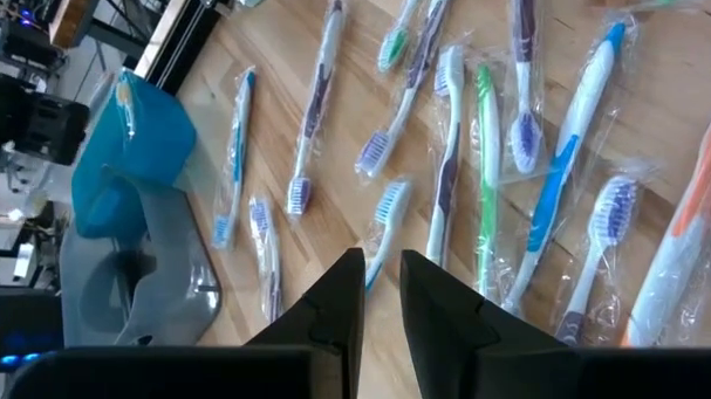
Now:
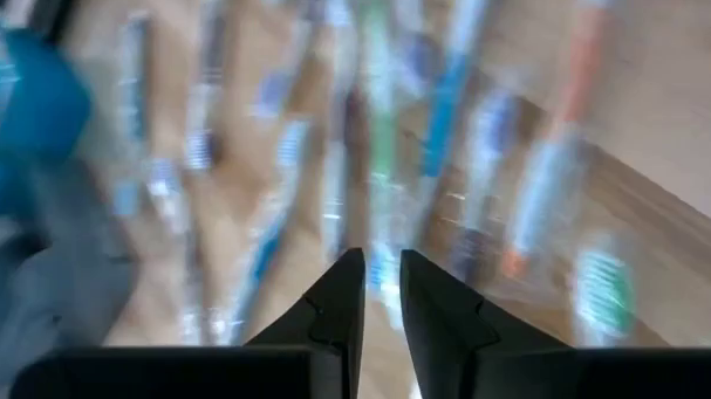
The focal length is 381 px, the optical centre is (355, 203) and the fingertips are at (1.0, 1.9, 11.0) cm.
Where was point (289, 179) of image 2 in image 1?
[382, 234]
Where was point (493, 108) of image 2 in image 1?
[613, 195]
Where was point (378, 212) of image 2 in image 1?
[478, 282]
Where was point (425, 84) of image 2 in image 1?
[533, 161]
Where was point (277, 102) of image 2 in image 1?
[376, 160]
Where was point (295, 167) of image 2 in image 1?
[390, 223]
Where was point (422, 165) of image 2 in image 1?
[525, 239]
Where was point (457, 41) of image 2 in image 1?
[571, 124]
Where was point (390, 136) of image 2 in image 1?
[494, 205]
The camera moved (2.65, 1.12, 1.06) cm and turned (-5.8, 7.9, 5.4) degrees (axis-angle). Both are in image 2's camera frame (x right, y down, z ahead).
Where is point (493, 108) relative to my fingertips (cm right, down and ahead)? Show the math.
Same point in image 1: (613, 195)
Lens distortion: small
Without the rotation = (613, 195) rotated by (5.8, -7.9, -5.4) degrees = (541, 138)
Shift in x = 541 − 493 = 48 px
Pixels from centre = 541 − 355 = 186 px
Depth = (focal length × move right − pixels from centre × move ahead) ÷ shift = (381 × 2.65 − 186 × 1.06) ÷ 48 = (1009.65 − 197.16) ÷ 48 = 812.49 ÷ 48 = 16.9 cm
Right of the camera = (x − centre x) × depth ÷ focal length = (493 − 355) × 16.9 ÷ 381 = 6.1 cm
Down from the camera = (y − centre y) × depth ÷ focal length = (108 − 203) × 16.9 ÷ 381 = -4.2 cm
From the fingertips = (right, down, depth) − fingertips = (6.1, -4.2, 16.9) − (1.0, 1.9, 11.0) = (5.1, -6.1, 5.9) cm
Is that point where the fingertips would close? no
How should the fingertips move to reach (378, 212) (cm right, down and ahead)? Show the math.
Same point in image 1: (478, 282)
Lens distortion: small
Without the rotation = (478, 282) rotated by (5.8, -7.9, -5.4) degrees = (426, 232)
Shift in x = 426 − 378 = 48 px
Pixels from centre = 426 − 355 = 71 px
Depth = (focal length × move right − pixels from centre × move ahead) ÷ shift = (381 × 2.65 − 71 × 1.06) ÷ 48 = (1009.65 − 75.26) ÷ 48 = 934.39 ÷ 48 = 19.5 cm
Right of the camera = (x − centre x) × depth ÷ focal length = (378 − 355) × 19.5 ÷ 381 = 1.2 cm
Down from the camera = (y − centre y) × depth ÷ focal length = (212 − 203) × 19.5 ÷ 381 = 0.5 cm
From the fingertips = (right, down, depth) − fingertips = (1.2, 0.5, 19.5) − (1.0, 1.9, 11.0) = (0.2, -1.4, 8.5) cm
Is that point where the fingertips would close? no
